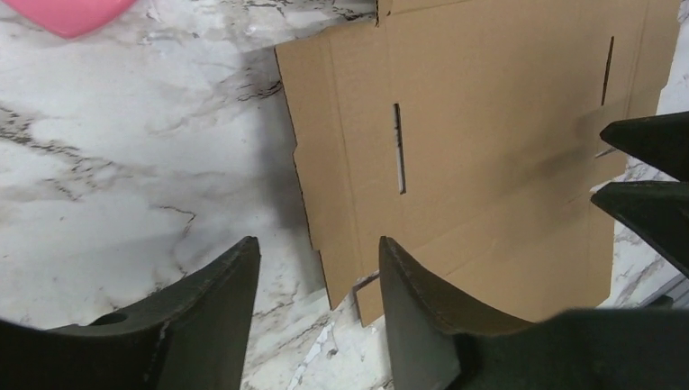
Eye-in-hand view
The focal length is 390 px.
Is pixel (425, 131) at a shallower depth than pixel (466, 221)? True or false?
true
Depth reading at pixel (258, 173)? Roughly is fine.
170 millimeters
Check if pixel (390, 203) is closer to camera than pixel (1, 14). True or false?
false
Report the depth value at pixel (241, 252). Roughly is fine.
123 millimeters
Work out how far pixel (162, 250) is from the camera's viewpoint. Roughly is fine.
157 millimeters
